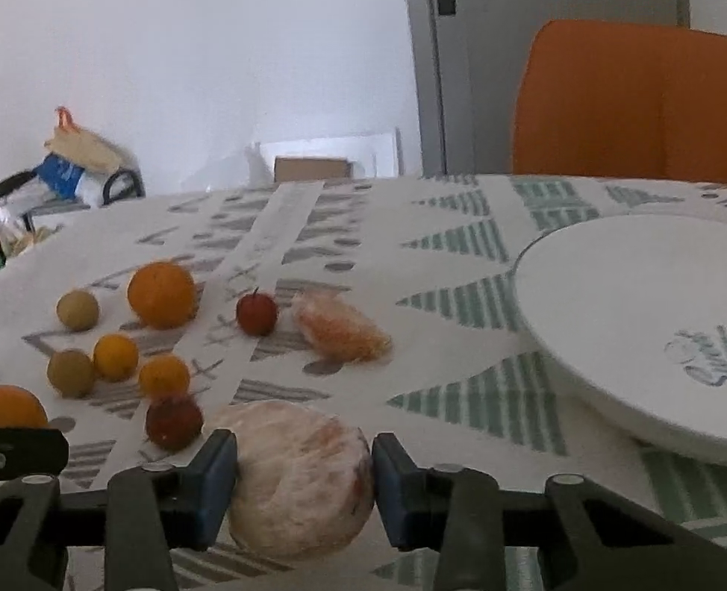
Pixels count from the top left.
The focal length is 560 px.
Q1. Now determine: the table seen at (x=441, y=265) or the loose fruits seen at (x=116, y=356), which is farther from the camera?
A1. the table

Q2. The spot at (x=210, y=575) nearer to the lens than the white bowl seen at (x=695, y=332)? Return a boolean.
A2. true

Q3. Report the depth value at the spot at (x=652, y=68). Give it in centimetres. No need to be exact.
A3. 68cm

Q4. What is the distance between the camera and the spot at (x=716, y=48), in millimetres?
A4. 647mm

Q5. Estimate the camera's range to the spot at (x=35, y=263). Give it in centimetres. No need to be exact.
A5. 45cm

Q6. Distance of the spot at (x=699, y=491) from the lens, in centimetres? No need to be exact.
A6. 17cm

